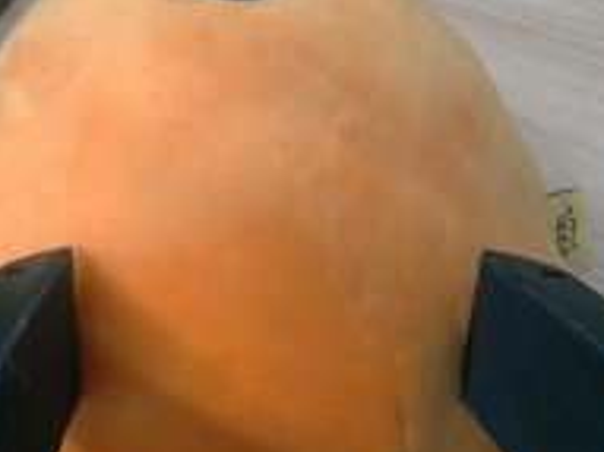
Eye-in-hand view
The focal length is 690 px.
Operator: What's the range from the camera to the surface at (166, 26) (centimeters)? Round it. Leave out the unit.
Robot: 12
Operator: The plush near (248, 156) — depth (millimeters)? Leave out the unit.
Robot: 100
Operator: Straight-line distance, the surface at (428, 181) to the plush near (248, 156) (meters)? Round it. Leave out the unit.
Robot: 0.03
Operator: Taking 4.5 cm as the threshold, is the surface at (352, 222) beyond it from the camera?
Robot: Yes
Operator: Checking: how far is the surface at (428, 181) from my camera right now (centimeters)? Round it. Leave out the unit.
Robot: 11
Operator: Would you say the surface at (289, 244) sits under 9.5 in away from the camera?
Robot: Yes
